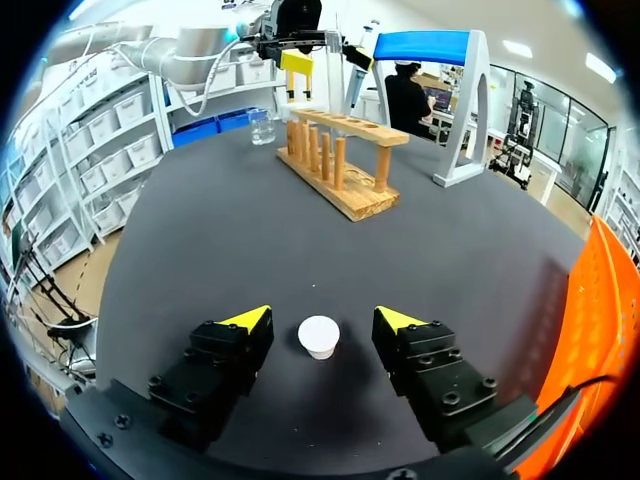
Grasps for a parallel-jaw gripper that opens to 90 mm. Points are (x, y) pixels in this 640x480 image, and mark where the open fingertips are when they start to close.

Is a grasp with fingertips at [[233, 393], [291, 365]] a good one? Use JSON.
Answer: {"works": false, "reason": "misses"}

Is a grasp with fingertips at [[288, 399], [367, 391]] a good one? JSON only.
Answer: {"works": false, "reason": "misses"}

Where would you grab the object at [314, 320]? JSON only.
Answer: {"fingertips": [[284, 348], [355, 339]]}

